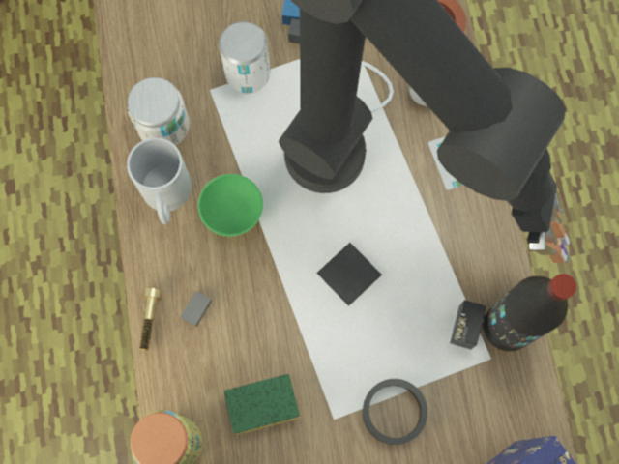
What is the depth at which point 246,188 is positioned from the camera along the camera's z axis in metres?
1.349

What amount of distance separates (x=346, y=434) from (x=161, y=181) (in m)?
0.489

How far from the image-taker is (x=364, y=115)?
4.101 feet

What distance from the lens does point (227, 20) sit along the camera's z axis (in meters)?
1.445

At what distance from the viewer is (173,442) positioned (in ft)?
3.674

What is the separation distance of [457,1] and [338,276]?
522 mm

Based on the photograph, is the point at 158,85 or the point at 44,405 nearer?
the point at 158,85

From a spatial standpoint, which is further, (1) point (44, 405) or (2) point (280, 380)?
(1) point (44, 405)

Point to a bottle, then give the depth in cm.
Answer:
[528, 311], 109.5 cm

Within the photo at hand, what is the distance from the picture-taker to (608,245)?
87.26 inches

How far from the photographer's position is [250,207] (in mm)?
1349

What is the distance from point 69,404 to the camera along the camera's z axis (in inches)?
83.19

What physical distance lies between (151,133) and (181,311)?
0.909 feet

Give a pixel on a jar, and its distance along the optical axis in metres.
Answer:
(158,110), 1.296 metres

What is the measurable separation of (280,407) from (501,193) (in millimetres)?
489

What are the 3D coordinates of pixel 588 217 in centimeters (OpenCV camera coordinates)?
(72.8, -3.7, 223.6)

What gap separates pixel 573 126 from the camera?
7.562 feet

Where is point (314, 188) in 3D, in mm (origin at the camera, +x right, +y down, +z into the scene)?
(8, -67, 1341)

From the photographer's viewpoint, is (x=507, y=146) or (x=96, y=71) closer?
(x=507, y=146)
